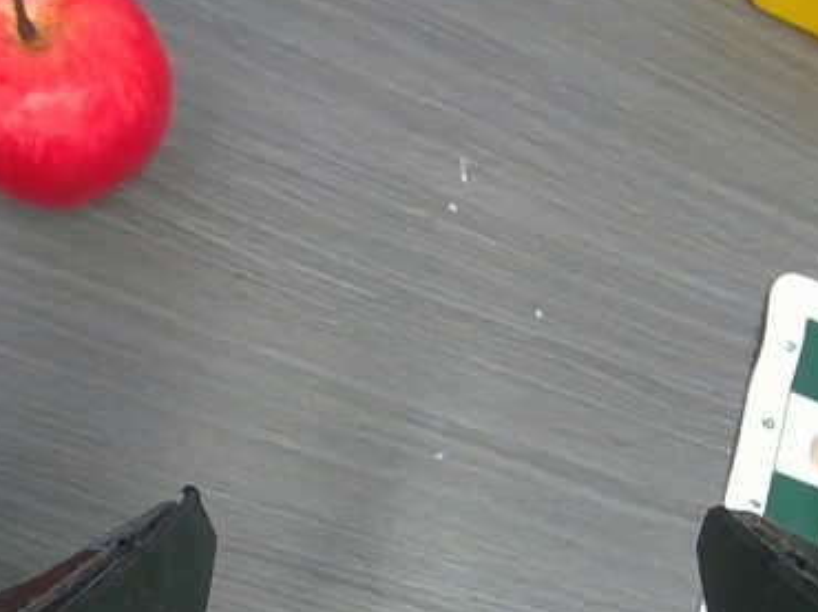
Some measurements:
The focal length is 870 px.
Operator: what sideways direction should the red apple move in to be centred in the image horizontally?
Robot: Right
Operator: After a forward step of 10cm, would the gripper's fingertips sit beyond the red apple?
Robot: No
